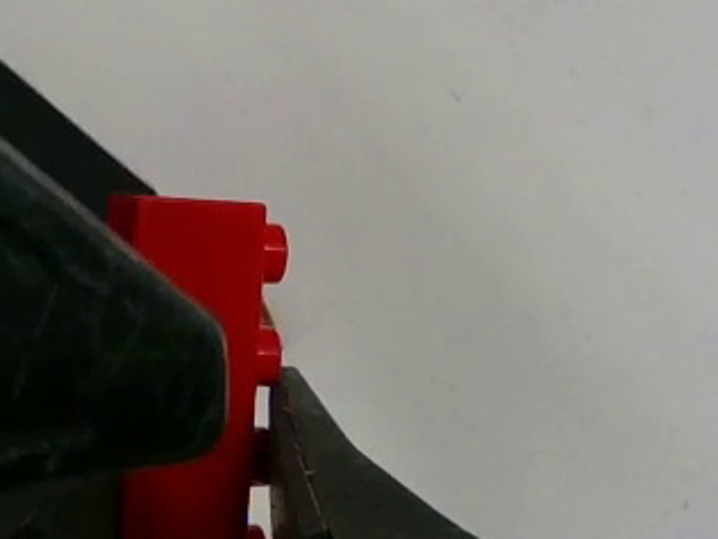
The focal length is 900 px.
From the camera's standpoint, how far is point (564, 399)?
41.5 cm

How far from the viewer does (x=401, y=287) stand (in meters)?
0.444

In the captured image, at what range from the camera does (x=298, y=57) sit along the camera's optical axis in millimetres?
518

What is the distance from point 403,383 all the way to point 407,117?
0.505ft

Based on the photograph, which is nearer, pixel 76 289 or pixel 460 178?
pixel 76 289

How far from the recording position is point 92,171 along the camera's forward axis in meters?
0.166

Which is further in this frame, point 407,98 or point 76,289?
point 407,98

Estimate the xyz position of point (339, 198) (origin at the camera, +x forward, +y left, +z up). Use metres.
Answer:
(0.470, 0.011, 0.036)

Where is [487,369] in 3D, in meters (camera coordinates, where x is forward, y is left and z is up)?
(0.423, -0.057, -0.046)

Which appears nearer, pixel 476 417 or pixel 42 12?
pixel 476 417

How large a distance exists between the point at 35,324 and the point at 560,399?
36.7 centimetres

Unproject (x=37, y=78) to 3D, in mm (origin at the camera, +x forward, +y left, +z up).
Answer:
(516, 191, 114)

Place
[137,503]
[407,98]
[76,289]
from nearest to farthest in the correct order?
[76,289] → [137,503] → [407,98]

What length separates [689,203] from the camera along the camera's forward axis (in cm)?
46.5

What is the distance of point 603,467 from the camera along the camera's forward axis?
15.75 inches

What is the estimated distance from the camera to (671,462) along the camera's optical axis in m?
0.401

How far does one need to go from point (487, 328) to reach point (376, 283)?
0.187 feet

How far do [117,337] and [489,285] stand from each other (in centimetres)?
37.9

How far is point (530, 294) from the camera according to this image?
0.441 metres

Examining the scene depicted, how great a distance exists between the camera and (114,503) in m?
0.118

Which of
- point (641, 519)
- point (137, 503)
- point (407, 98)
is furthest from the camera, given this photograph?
point (407, 98)

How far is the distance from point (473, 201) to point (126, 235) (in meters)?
0.349
